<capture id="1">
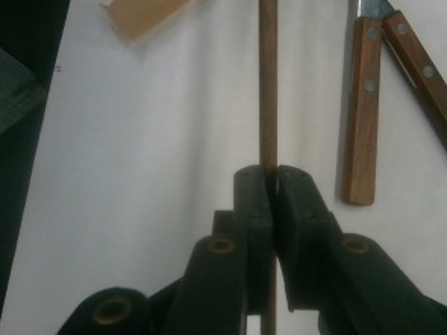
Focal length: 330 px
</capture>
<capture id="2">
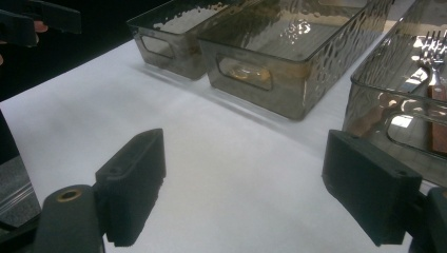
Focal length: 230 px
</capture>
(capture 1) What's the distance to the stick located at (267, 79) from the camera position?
9.3 cm from the camera.
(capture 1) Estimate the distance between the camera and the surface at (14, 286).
Maybe 15.5 cm.
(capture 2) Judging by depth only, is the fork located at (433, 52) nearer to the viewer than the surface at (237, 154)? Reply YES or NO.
NO
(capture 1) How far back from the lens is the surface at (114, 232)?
Roughly 16.1 cm.
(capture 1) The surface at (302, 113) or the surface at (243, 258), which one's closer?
The closer one is the surface at (243, 258).
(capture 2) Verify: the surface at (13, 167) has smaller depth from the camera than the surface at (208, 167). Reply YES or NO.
NO
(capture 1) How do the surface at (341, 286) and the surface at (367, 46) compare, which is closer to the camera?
The surface at (341, 286).
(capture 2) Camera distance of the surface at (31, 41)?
The depth is 20.0 cm.
